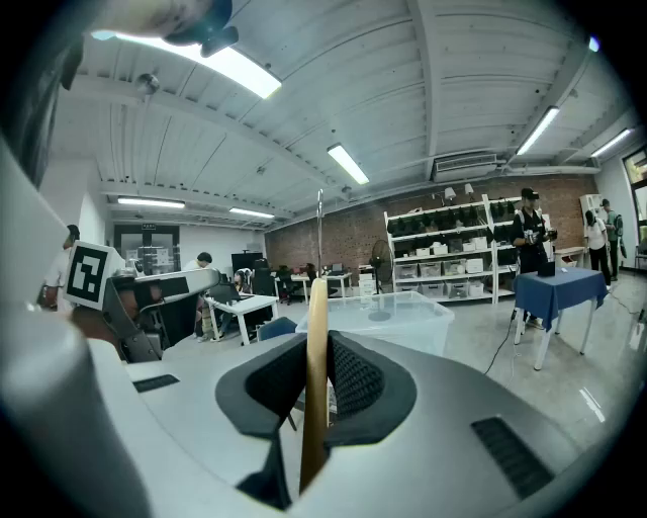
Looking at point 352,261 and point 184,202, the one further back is point 352,261.
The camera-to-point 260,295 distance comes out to 2.3m.
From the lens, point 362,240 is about 3.9m away.
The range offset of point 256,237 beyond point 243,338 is 4.2m.
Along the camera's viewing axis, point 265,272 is 2.6m out.
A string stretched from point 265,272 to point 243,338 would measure 1.2m.
